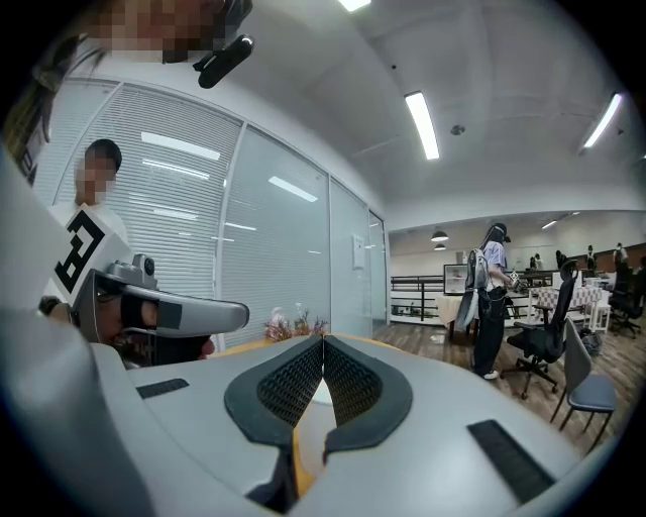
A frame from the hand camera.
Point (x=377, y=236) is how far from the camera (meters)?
2.884 meters or so.
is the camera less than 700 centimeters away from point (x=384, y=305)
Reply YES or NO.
YES
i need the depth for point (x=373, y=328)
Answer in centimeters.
Roughly 256.4 centimeters.
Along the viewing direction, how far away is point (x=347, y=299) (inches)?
74.5 inches or so.
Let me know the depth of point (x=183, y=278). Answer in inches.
Maybe 26.5 inches.
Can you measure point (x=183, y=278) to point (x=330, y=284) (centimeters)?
I get 130.3 centimeters.
